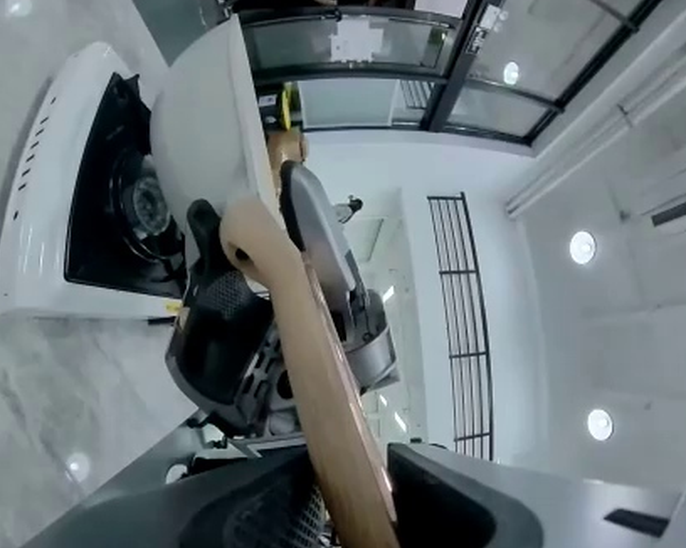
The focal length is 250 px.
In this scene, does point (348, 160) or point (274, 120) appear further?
point (348, 160)

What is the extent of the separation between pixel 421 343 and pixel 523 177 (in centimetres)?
340.3

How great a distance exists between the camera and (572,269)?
3481 millimetres

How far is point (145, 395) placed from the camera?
27.6 centimetres

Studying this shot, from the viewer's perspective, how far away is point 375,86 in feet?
8.999

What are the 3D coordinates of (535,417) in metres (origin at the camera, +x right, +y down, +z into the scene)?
(3.663, 2.580, 3.560)

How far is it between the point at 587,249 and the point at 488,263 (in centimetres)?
166.7

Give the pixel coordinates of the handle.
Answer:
(328,395)

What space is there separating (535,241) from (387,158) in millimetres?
3197

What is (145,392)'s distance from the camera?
277 millimetres

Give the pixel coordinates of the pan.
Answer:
(216, 111)

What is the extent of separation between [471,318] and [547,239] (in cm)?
212.3

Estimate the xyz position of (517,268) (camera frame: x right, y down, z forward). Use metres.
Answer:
(3.233, -0.213, 4.223)

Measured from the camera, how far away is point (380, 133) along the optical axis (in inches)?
130.01

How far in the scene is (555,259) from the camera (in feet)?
12.422

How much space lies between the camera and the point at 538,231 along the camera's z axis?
4122 millimetres

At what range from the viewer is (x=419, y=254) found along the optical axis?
4211 millimetres

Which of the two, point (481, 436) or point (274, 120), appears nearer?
point (274, 120)

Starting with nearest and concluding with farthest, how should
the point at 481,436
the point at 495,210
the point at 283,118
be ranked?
1. the point at 283,118
2. the point at 481,436
3. the point at 495,210
